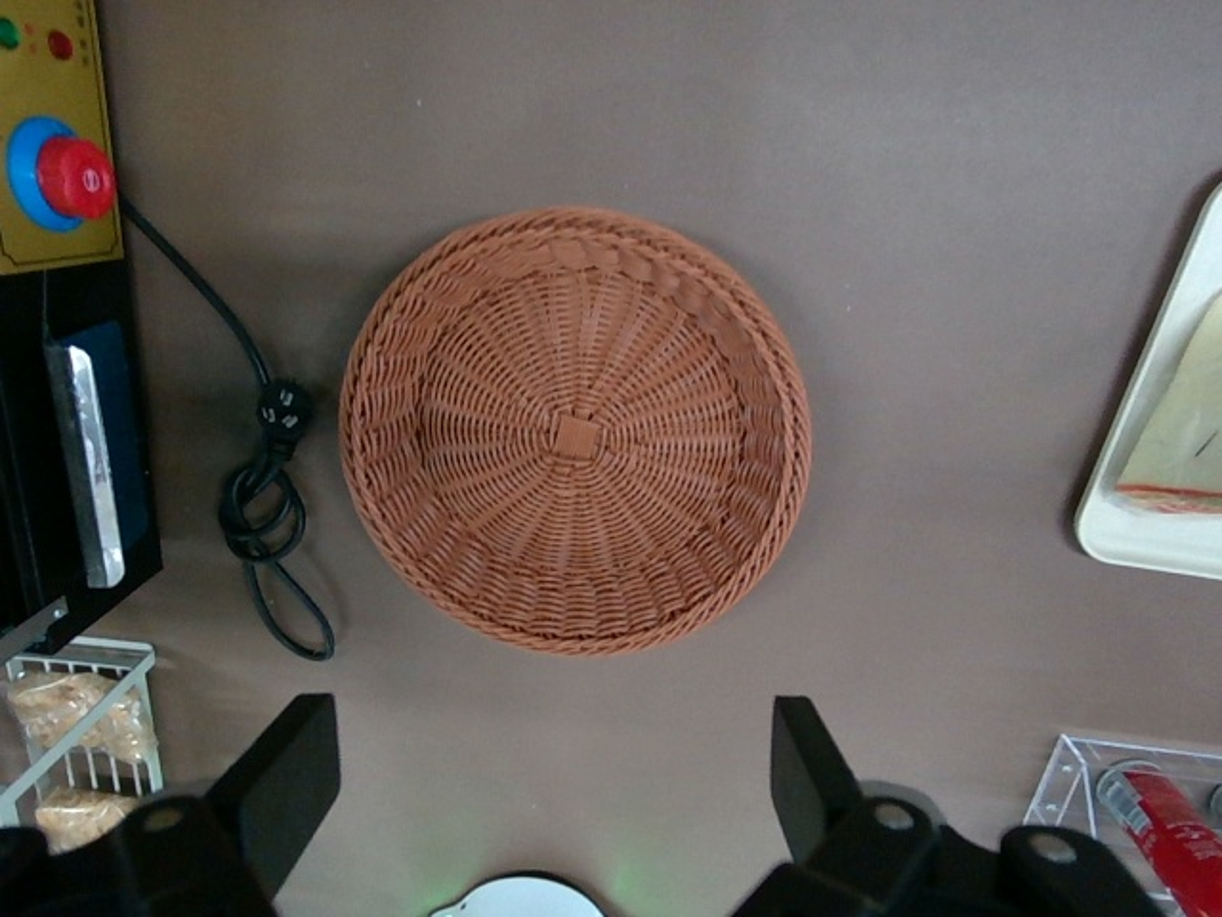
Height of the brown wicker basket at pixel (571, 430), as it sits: 5.8 cm.
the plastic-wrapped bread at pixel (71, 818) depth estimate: 62.6 cm.
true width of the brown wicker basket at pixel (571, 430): 28.9 cm.
